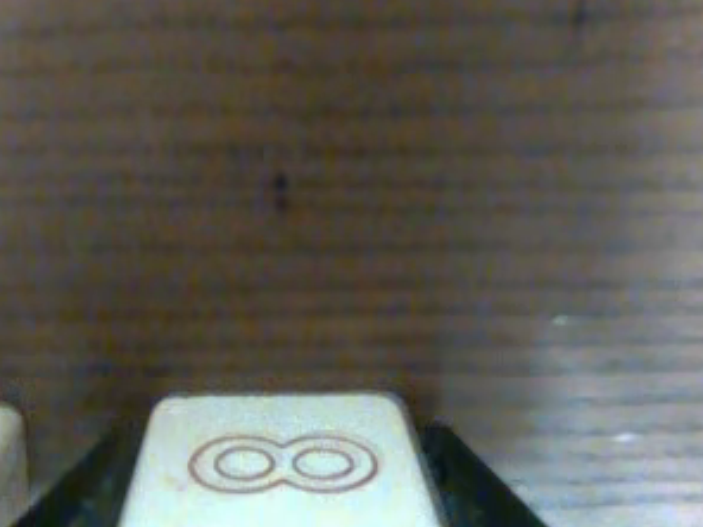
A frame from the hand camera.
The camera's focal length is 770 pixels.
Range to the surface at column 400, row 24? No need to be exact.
3 inches

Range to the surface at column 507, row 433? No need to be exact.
4 inches

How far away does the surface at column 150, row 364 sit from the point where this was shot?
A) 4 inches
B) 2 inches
A

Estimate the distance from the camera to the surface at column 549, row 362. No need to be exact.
4 inches

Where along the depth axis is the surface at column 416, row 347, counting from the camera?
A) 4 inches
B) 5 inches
A

